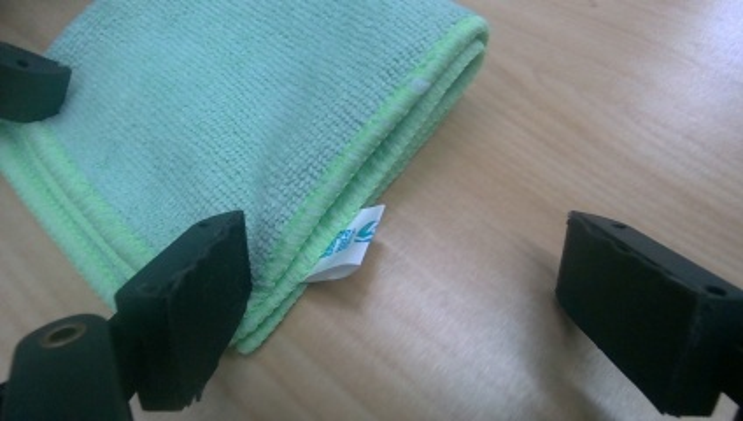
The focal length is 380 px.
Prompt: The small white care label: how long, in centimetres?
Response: It's 2.2 centimetres long.

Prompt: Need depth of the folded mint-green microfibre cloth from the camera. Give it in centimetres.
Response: About 10.0 centimetres from the camera.

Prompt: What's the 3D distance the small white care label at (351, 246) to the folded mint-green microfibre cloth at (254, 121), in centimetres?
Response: ~4.2 centimetres

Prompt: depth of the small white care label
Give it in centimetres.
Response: Estimated at 8.8 centimetres.

